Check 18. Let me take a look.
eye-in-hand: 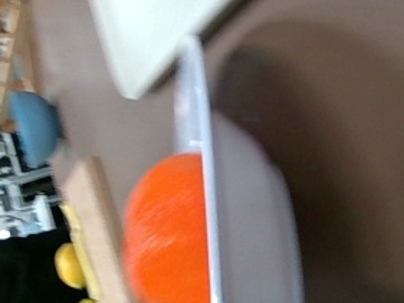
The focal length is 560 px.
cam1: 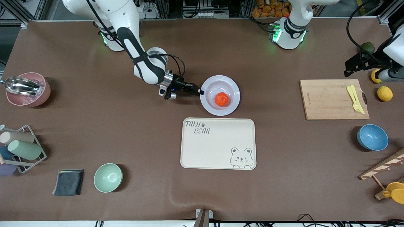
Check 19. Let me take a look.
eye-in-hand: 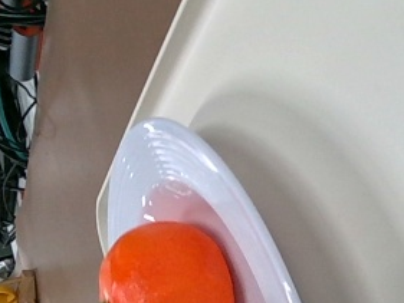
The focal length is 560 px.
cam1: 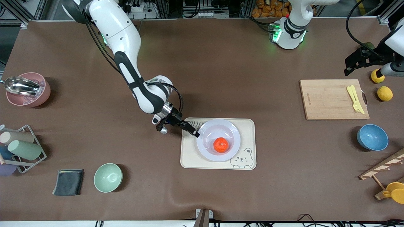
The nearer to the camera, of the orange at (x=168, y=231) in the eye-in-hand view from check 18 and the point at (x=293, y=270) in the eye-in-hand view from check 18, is the point at (x=293, y=270) in the eye-in-hand view from check 18.
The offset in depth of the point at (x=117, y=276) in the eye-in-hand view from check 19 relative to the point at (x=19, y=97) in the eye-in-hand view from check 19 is -59.7 centimeters.
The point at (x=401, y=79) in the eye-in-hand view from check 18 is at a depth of 16.7 centimeters.
